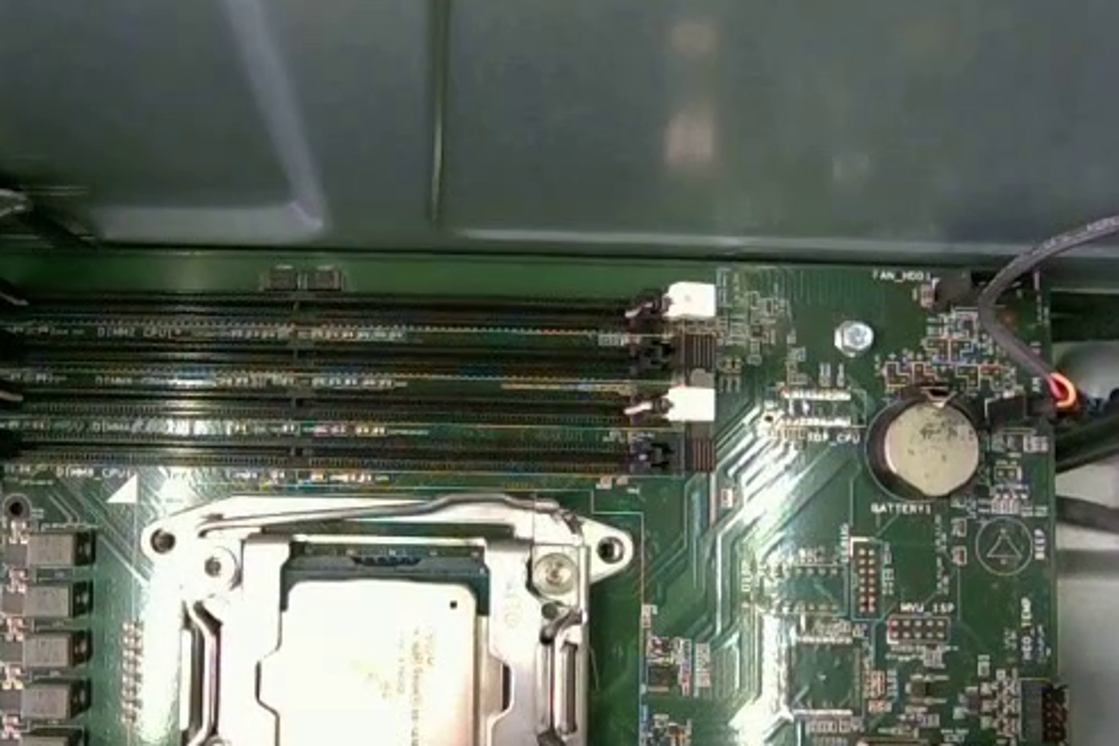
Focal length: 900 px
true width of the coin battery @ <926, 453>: 2.3 cm
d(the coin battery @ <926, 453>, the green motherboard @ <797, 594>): 3.9 cm
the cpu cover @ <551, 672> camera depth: 18.3 cm
